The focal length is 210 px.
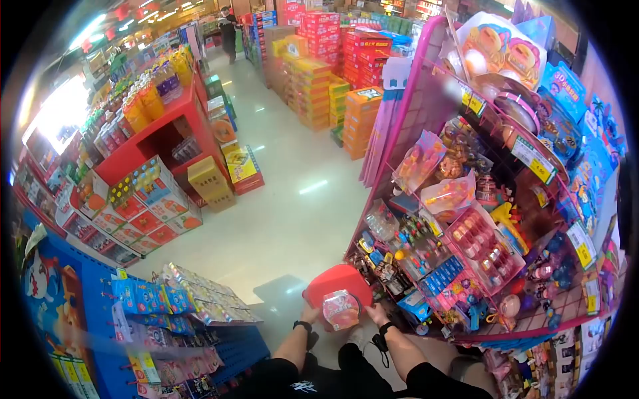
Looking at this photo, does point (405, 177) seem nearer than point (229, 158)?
Yes

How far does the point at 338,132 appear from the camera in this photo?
6.151 ft

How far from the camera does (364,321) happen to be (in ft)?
3.719

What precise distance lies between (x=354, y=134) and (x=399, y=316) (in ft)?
4.541

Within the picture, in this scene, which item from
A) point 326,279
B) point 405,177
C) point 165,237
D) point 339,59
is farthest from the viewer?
point 339,59

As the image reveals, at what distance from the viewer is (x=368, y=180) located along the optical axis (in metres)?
0.655

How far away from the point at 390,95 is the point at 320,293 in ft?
2.705

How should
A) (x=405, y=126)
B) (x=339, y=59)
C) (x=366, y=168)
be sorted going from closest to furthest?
(x=405, y=126)
(x=366, y=168)
(x=339, y=59)

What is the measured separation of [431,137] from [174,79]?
1634 millimetres

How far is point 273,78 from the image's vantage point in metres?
2.287

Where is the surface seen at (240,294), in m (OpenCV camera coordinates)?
(-0.854, 0.949, 1.861)

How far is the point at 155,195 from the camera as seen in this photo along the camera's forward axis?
1062 mm

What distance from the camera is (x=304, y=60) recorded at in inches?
62.37

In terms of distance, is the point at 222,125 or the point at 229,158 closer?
the point at 222,125

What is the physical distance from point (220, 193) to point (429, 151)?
4.907 feet

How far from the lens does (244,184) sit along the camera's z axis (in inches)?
64.18

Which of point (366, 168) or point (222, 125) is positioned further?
point (222, 125)

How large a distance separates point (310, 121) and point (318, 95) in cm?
34.8

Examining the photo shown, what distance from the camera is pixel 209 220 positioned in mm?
1659

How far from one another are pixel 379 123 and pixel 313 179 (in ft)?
6.055

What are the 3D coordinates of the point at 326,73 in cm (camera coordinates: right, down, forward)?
(3.9, -115.8, 156.3)

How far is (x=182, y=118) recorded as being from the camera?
42.65 inches

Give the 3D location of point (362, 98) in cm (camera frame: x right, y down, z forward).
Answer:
(30.3, -80.2, 140.7)
